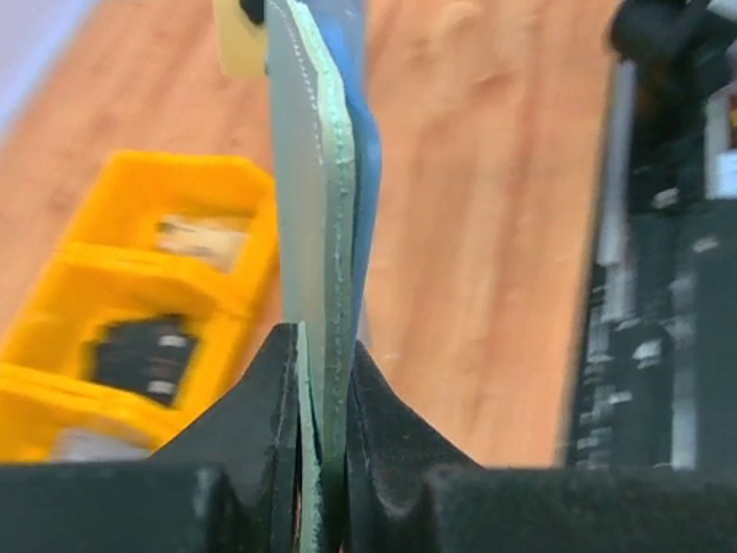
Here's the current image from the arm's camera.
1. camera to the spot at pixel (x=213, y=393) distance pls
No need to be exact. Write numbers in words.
Fifty-five centimetres.
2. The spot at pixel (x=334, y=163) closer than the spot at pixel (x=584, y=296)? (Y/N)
Y.
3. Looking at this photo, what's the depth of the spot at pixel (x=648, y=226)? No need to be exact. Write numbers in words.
Fifty-eight centimetres.
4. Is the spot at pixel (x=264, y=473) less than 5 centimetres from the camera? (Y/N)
N.
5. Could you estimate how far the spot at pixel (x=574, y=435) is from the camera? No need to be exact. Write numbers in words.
Fifty centimetres.
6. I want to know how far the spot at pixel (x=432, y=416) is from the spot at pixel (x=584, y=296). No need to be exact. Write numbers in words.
Sixteen centimetres.
